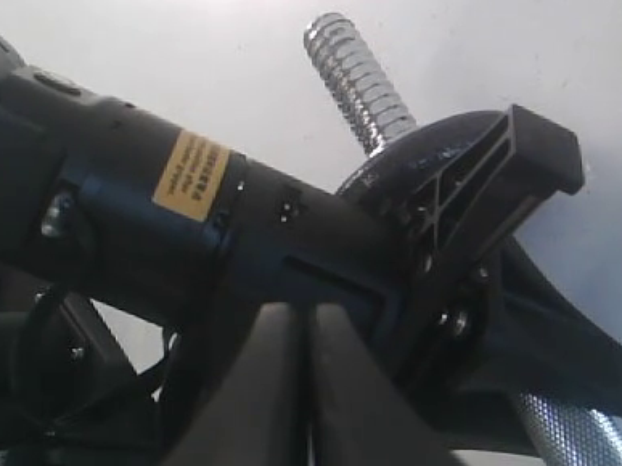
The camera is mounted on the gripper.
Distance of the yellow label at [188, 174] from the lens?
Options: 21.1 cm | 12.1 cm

21.1 cm

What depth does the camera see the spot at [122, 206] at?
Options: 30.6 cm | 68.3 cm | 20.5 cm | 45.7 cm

20.5 cm

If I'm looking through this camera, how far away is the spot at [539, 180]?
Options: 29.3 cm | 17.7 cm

17.7 cm

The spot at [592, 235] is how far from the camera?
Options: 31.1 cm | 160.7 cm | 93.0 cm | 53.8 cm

31.1 cm

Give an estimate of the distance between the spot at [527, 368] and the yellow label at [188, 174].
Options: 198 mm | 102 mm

102 mm

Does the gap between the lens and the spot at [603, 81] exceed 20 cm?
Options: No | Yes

Yes

